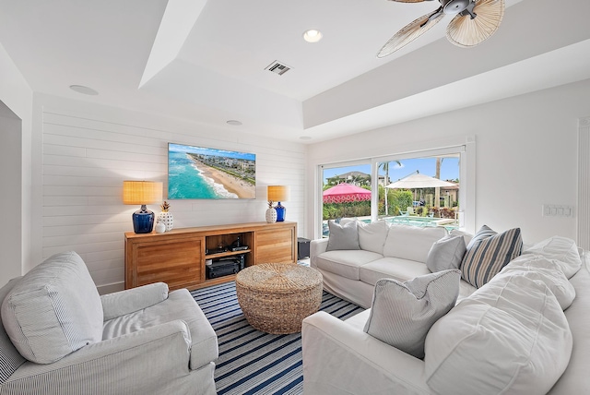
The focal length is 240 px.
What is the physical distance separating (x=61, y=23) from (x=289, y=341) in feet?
9.05

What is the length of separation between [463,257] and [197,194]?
11.0 ft

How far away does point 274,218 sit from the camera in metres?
4.10

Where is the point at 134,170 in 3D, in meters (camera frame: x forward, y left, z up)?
(3.22, 2.11, 0.36)

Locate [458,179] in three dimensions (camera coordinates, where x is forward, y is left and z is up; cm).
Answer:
(314, -210, 23)

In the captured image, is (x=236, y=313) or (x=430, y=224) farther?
(x=430, y=224)

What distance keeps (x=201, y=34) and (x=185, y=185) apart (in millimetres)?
2022

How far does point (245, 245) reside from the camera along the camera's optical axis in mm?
3764

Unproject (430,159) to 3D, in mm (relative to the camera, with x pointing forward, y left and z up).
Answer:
(3396, -1872, 530)

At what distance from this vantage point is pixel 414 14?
1.96 m

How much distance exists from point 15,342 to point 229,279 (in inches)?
101

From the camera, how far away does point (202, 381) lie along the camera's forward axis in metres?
1.30

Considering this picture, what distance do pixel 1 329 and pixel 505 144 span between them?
403cm

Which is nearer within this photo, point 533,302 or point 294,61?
point 533,302

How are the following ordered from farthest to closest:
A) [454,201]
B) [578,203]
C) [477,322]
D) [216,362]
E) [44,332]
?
[454,201]
[578,203]
[216,362]
[44,332]
[477,322]

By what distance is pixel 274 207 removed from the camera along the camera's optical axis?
14.0ft

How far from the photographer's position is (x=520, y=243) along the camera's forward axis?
188 centimetres

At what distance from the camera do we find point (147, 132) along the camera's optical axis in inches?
130

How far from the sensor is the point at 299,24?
2.06 meters

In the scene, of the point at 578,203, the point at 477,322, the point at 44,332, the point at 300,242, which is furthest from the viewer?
the point at 300,242

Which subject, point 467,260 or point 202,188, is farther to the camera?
point 202,188

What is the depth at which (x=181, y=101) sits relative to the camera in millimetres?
2809

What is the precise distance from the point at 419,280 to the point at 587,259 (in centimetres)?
142
